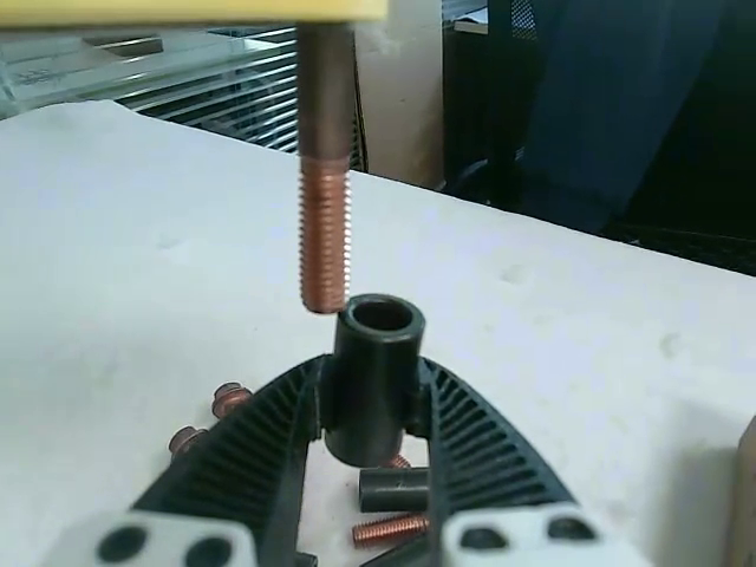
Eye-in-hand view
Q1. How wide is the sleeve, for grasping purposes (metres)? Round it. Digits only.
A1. 0.02

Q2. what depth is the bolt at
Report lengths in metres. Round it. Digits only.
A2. 0.10

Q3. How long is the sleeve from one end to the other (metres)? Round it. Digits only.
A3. 0.04

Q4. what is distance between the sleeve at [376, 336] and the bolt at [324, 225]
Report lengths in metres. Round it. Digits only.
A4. 0.03

